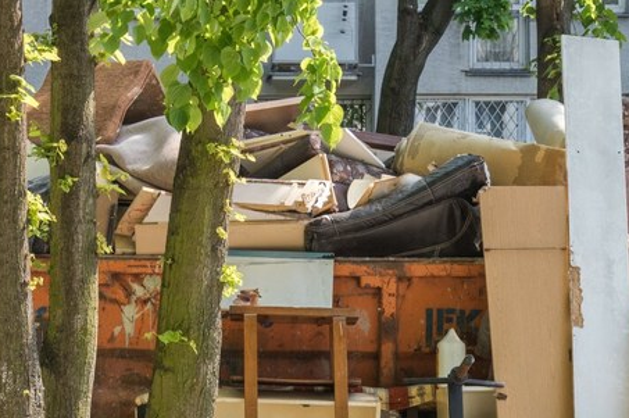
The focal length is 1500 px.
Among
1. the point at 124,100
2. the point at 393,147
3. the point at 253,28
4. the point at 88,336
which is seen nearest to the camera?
the point at 253,28

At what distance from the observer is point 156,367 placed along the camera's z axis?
6.09 metres

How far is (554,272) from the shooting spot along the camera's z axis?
307 inches

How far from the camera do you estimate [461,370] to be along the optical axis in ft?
24.1

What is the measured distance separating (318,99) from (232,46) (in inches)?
17.8

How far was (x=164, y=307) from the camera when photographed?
600 cm

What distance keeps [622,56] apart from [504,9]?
7398 millimetres

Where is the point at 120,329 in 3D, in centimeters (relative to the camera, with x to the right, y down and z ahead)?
(-105, 65, 816)

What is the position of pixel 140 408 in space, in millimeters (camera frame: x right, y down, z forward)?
(-901, 1039, 7866)

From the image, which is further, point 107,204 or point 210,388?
point 107,204

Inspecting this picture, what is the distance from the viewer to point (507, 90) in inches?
903

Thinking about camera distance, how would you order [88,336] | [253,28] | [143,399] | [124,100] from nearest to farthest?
[253,28] → [88,336] → [143,399] → [124,100]

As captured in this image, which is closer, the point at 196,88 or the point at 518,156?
the point at 196,88

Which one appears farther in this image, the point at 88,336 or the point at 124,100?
the point at 124,100

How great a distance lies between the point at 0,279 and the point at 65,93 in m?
1.10

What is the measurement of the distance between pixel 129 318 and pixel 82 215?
173 cm

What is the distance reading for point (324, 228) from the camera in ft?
27.2

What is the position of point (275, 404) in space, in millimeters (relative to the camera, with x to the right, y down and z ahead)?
(-193, 977, 7524)

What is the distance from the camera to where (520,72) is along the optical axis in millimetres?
22907

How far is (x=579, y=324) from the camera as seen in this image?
25.2 feet

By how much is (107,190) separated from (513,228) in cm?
211

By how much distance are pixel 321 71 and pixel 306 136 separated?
362 cm

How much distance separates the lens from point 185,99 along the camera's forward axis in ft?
16.8
